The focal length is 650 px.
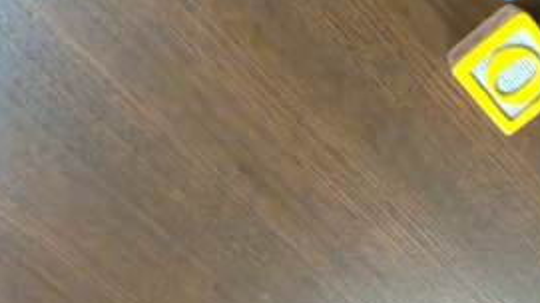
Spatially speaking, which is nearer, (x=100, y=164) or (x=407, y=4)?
(x=407, y=4)

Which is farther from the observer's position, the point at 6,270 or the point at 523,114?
the point at 6,270

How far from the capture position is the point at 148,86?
0.260 m

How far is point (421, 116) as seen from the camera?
24.0 cm

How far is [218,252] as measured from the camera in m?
0.276

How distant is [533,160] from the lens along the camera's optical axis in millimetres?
235

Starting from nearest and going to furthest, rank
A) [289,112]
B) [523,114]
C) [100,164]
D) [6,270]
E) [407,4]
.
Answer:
[523,114]
[407,4]
[289,112]
[100,164]
[6,270]

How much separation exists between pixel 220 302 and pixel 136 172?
64 millimetres

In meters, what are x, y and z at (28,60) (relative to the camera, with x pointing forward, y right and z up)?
(0.268, -0.088, 0.034)

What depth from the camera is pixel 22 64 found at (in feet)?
0.882

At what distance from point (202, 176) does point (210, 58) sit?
0.047 meters

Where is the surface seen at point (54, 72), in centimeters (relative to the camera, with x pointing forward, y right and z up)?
(26.7, -7.9, 3.0)

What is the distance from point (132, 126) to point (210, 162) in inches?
1.28

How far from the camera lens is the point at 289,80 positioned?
24.7 centimetres

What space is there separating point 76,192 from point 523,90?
180 mm

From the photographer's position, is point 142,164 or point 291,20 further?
point 142,164

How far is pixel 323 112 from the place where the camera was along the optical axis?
248 millimetres

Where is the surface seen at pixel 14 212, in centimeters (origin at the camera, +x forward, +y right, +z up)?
(28.9, -10.0, -2.5)

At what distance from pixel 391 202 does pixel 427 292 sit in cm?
4.2

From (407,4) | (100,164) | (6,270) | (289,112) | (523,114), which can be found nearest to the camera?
(523,114)

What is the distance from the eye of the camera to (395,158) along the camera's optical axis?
0.811 feet

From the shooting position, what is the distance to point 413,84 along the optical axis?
237 mm

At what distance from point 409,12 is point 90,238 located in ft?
0.521
